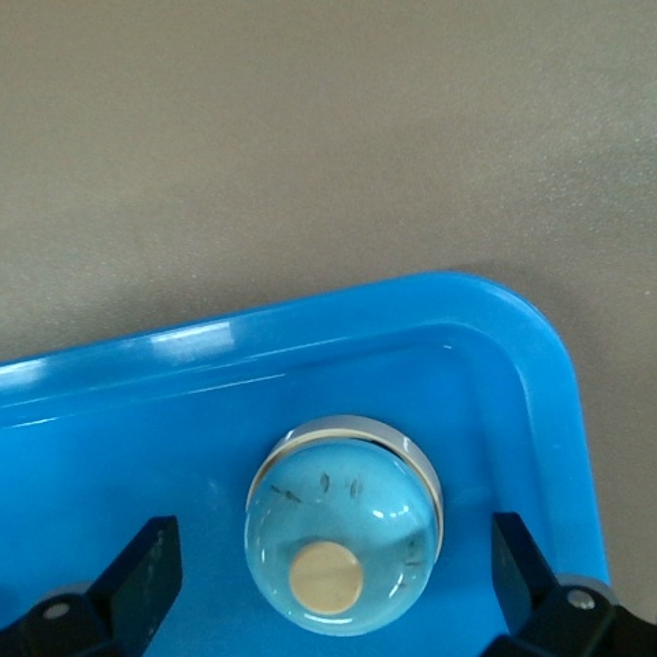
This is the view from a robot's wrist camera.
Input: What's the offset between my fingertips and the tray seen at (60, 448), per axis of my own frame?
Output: Left: 10.1 cm, up: 1.4 cm, forward: 2.9 cm.
